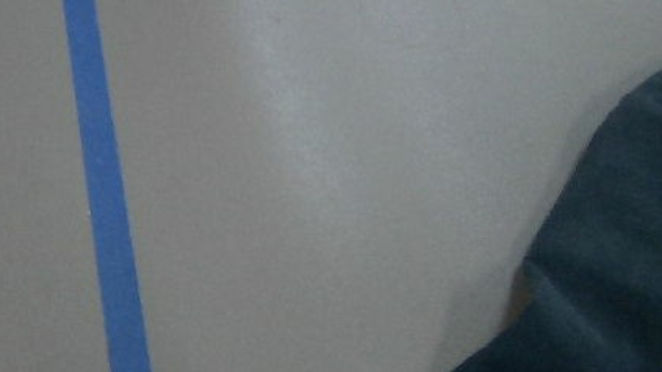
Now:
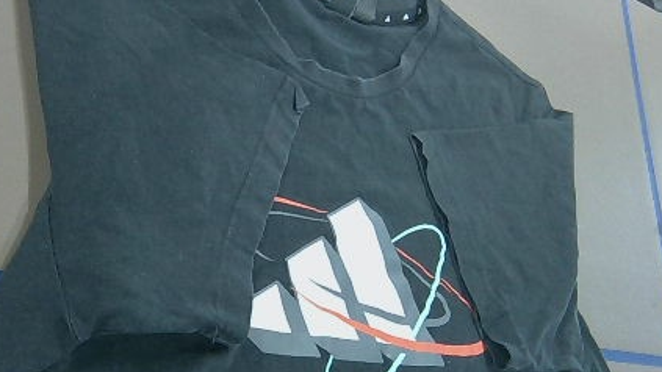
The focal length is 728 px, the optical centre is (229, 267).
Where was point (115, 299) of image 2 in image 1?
out of view
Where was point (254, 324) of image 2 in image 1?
out of view
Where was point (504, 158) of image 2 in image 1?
out of view
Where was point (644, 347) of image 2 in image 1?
out of view
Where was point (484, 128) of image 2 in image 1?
out of view
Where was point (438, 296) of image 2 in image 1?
out of view
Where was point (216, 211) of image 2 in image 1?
out of view
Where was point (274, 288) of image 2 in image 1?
out of view
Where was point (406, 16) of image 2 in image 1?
out of view
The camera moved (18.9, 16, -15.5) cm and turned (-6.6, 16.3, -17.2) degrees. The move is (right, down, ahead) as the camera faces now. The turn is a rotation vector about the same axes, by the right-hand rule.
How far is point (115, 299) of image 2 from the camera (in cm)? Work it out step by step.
In image 1: out of view, so can't triangulate
Estimated depth ≈ 37.9 cm
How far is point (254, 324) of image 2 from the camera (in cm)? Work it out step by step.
In image 1: out of view, so can't triangulate
Estimated depth ≈ 43.1 cm
